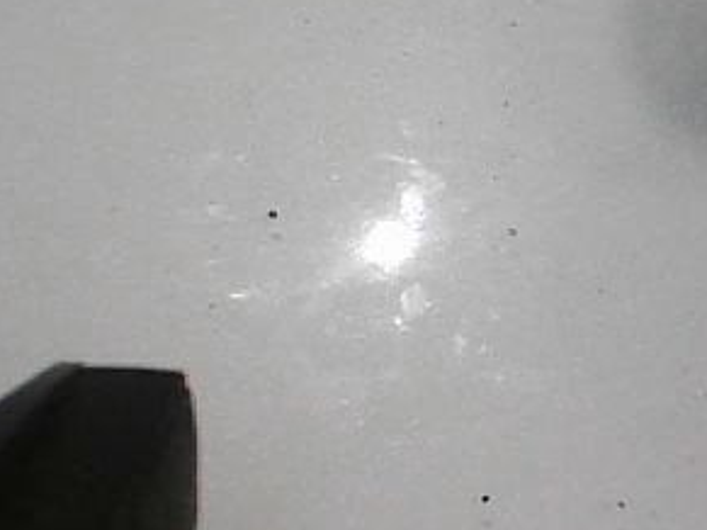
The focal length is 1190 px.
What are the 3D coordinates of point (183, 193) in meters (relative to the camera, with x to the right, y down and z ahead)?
(-0.056, -0.024, 0.401)

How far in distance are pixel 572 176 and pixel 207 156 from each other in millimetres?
123

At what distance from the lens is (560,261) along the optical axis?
374 mm

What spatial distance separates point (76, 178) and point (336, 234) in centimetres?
9.0

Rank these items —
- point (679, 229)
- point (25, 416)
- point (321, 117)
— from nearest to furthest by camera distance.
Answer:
point (25, 416) → point (679, 229) → point (321, 117)

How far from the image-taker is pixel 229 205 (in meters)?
0.397

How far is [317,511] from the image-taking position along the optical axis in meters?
0.343

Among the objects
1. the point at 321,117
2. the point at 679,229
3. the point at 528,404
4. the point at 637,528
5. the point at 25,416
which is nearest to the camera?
the point at 25,416

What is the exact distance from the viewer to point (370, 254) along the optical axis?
0.382 metres

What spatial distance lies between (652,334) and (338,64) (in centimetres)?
14.9

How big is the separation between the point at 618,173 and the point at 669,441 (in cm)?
9.4

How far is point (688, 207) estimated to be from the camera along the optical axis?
0.380m

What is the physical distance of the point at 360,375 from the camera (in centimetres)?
36.2

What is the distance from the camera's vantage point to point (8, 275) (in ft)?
1.284

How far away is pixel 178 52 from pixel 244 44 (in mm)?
23

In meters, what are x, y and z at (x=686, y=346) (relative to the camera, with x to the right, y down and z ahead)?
(0.101, 0.025, 0.355)

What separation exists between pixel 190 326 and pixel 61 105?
0.103 metres

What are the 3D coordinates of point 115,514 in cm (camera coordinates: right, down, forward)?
(-1.8, 1.9, 9.4)

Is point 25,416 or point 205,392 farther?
point 205,392

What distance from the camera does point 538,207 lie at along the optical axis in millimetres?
385

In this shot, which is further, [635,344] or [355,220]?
[355,220]

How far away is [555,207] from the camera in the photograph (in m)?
0.384

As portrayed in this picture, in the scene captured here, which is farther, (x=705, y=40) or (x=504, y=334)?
(x=705, y=40)
